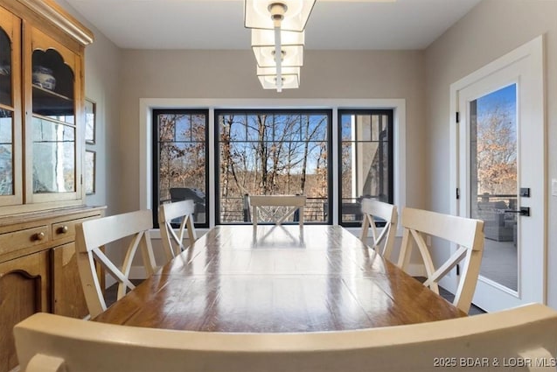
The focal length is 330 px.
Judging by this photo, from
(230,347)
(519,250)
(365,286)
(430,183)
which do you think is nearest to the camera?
(230,347)

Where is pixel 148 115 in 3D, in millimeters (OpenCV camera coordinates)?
(-1427, -766, 3615)

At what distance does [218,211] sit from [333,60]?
2.13 metres

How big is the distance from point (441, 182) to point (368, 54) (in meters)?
1.57

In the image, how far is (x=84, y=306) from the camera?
217cm

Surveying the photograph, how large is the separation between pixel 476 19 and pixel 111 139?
140 inches

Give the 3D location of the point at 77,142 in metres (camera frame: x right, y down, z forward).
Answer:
(-1.38, -0.30, 2.26)

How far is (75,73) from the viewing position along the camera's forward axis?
88.2 inches

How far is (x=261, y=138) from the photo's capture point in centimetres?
382

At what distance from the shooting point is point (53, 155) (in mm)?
2072

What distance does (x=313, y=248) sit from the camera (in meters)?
1.68

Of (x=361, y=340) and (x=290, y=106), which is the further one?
(x=290, y=106)

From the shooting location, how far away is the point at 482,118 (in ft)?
8.92

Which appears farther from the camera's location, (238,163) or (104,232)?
(238,163)

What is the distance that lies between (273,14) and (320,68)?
2.38 metres

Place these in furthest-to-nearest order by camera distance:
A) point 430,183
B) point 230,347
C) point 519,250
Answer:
point 430,183, point 519,250, point 230,347

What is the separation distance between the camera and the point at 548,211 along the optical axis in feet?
6.61

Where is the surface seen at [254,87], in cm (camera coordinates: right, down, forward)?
(-26, -108, 359)

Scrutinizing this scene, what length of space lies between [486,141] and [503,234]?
0.75 meters

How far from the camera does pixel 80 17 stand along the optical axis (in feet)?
9.47

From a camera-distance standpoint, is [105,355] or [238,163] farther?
[238,163]

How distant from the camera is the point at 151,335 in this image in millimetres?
304

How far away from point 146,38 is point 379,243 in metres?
2.97
